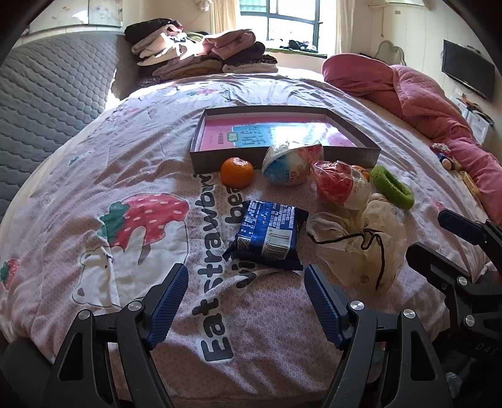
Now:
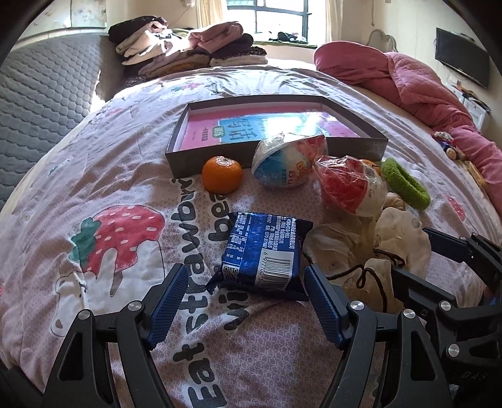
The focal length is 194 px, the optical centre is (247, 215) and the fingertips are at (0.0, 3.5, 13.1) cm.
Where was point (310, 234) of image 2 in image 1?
[311, 219]
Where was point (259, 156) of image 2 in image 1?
[268, 159]
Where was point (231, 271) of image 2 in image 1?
[244, 242]
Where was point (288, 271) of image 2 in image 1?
[287, 244]
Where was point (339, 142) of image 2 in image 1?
[336, 150]
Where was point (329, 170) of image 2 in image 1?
[323, 171]
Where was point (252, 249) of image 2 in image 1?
[261, 226]
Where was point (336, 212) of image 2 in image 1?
[328, 205]
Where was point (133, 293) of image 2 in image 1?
[161, 262]
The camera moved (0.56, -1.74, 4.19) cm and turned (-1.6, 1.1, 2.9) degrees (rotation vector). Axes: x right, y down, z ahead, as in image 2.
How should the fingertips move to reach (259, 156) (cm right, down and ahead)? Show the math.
Match in image 1: (268, 159)
Lens distortion: small
With the camera's turn undone = (268, 159) rotated by (1.6, -1.1, -2.9) degrees = (261, 152)
Parallax in y = 152 - 156 = -4 px, too small to triangulate
Depth ≈ 15.7 cm
Right of the camera = (x - centre x) × depth / focal length = (259 - 247) × 15.7 / 194 = 1.0 cm
Down from the camera = (y - centre y) × depth / focal length = (156 - 215) × 15.7 / 194 = -4.8 cm
Offset = (right, down, depth) - fingertips = (1.0, -4.8, 15.7) - (0.0, 3.5, 13.1) = (1.0, -8.3, 2.6) cm
Would closing now pinch that exact spot? no
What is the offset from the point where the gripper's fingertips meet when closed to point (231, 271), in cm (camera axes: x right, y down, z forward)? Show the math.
Match in image 1: (244, 242)
Lens distortion: small
With the camera's turn undone = (244, 242) rotated by (1.6, -1.1, -2.9) degrees = (242, 237)
Parallax in y = 237 - 271 = -34 px
Pixels from centre = 237 - 215 = 22 px
Depth = (focal length × move down - pixels from centre × move ahead) / parallax = (194 × (-1.74) - 22 × 4.19) / (-34) = (-337.56 - 92.18) / (-34) = -429.74 / (-34) = 12.6 cm
Right of the camera ≈ -1.1 cm
Down from the camera ≈ 3.8 cm
Offset = (right, down, depth) - fingertips = (-1.1, 3.8, 12.6) - (0.0, 3.5, 13.1) = (-1.1, 0.3, -0.5) cm
Would closing now pinch that exact spot? yes
